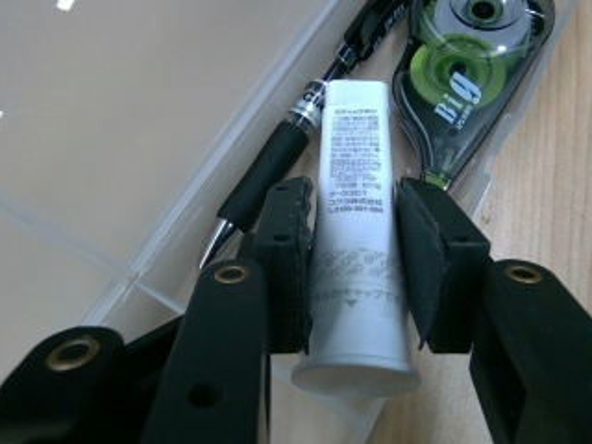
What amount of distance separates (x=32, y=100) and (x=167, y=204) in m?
0.076

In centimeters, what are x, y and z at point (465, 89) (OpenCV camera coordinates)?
(5.5, -4.3, 12.7)

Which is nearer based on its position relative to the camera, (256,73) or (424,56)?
(424,56)

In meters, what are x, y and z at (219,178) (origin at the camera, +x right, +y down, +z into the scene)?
(-0.026, -0.015, 0.142)

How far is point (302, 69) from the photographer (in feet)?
0.485

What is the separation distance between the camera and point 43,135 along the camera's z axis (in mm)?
158

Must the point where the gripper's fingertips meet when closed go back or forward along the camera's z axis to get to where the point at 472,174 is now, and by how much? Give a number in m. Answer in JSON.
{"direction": "forward", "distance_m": 0.021}

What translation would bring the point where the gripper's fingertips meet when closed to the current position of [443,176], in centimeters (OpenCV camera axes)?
(2.7, -1.6, 0.9)

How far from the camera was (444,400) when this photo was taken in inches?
4.30

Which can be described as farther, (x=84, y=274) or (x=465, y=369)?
(x=84, y=274)

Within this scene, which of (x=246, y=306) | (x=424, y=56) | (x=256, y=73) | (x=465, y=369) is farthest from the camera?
(x=256, y=73)

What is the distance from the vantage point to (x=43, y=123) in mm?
160

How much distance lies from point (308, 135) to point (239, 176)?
0.090 feet

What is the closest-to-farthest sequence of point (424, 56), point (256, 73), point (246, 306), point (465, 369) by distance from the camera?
1. point (246, 306)
2. point (465, 369)
3. point (424, 56)
4. point (256, 73)

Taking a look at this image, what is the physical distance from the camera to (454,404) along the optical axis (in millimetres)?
109

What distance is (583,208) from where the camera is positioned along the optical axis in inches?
4.85

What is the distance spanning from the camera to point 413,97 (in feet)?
0.424

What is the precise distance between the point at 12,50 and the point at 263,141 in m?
0.112

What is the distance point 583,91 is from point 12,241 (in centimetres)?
20.8

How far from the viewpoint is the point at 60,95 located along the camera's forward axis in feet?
0.538

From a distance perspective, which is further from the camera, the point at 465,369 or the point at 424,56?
the point at 424,56

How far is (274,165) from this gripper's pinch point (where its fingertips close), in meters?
0.039

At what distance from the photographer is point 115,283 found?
132 mm

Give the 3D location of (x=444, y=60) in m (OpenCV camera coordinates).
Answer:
(0.050, -0.055, 0.132)

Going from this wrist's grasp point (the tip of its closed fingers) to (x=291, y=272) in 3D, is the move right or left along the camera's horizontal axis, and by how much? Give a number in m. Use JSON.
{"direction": "left", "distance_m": 0.019}

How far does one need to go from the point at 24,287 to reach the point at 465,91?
15.7cm

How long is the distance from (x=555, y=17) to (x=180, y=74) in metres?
0.142
